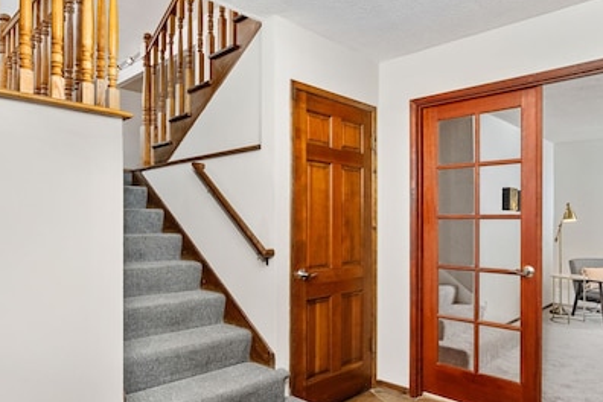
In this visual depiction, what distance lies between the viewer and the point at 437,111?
128 inches

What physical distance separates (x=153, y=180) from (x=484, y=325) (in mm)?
2918

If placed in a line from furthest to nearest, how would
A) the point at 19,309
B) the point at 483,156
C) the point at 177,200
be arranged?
the point at 177,200
the point at 483,156
the point at 19,309

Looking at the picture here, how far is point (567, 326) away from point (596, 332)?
36cm

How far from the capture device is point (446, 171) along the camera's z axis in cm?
319

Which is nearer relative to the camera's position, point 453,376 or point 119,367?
point 119,367

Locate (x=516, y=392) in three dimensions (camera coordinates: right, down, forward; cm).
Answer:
(139, 124, 277)

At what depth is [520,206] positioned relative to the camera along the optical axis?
285cm

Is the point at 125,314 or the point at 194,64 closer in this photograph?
the point at 125,314

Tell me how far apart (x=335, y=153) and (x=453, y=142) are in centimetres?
85

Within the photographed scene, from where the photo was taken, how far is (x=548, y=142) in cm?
691

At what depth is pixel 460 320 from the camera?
304cm

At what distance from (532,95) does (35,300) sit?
300 cm

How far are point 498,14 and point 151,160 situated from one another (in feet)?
9.78

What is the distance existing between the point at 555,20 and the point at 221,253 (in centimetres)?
263

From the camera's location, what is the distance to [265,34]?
286 cm

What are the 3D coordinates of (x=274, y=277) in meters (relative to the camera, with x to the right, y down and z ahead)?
(-0.17, 0.50, 2.74)

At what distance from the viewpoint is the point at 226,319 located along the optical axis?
3.01m

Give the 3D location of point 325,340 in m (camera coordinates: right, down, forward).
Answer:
(0.16, 0.98, 3.00)

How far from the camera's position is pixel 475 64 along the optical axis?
3.05m

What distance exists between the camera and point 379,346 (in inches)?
134

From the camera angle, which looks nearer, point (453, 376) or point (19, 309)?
point (19, 309)

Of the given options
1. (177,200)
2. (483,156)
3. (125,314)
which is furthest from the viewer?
(177,200)
